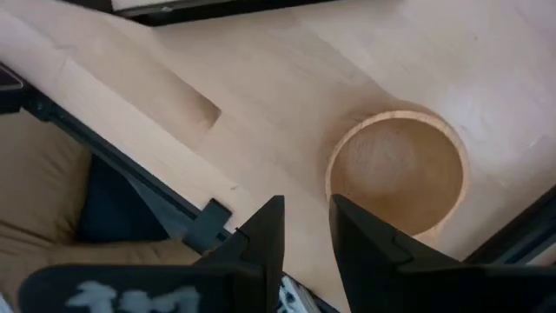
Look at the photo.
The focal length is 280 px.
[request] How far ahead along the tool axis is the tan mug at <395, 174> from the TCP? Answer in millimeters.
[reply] ~116 millimeters
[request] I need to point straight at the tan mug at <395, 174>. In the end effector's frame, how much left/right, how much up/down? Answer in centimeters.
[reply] 8 centimeters right, 4 centimeters down
